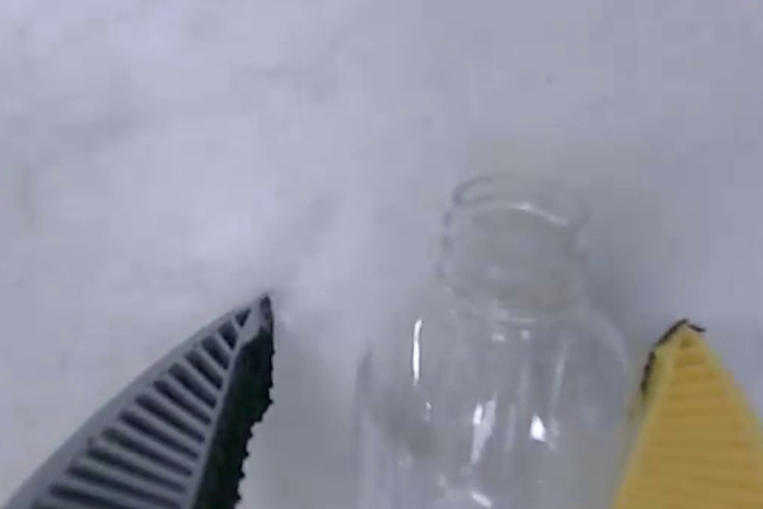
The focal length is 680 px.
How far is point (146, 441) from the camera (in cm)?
9.2
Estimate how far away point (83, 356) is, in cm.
13.0
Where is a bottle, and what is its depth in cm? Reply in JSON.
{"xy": [494, 396], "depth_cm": 11.9}
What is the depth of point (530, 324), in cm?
11.7
